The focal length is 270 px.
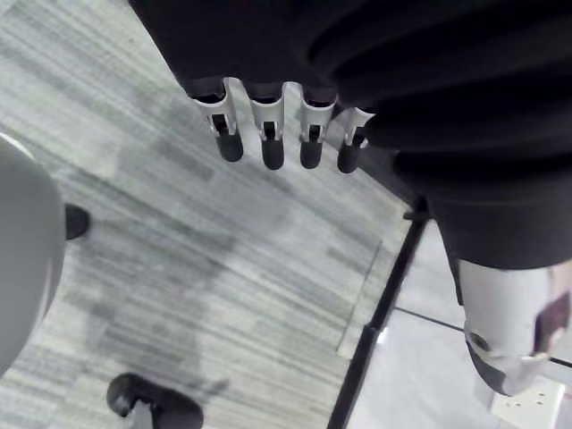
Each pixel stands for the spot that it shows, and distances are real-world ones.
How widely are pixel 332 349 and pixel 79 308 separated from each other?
22.89 inches

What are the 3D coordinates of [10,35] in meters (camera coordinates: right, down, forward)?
(-0.538, -0.357, 0.497)

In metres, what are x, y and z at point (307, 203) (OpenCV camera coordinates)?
(0.037, -0.051, 0.706)

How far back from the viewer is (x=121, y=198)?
0.552m

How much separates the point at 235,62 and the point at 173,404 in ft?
2.254

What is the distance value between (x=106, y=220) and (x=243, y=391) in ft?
1.566

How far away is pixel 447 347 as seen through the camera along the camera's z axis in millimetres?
587

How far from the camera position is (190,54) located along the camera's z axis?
0.078 m

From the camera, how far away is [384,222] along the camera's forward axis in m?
0.798

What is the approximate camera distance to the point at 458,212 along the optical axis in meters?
0.074

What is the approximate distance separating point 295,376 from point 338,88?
2.441 feet

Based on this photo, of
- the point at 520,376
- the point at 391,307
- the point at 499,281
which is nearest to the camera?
the point at 499,281

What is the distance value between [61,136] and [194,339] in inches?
19.05

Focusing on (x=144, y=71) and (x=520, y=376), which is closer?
(x=520, y=376)

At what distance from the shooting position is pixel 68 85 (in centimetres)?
52.9

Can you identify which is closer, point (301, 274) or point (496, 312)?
point (496, 312)

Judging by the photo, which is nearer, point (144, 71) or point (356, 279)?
point (144, 71)

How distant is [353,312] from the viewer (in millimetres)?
755

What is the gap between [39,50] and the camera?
514 mm

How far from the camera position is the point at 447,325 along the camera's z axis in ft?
2.003

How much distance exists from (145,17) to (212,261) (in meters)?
0.578

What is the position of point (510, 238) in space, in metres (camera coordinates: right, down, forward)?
(0.055, 0.004, 0.070)

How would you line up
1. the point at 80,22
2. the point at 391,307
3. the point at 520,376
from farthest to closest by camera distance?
the point at 391,307 → the point at 80,22 → the point at 520,376
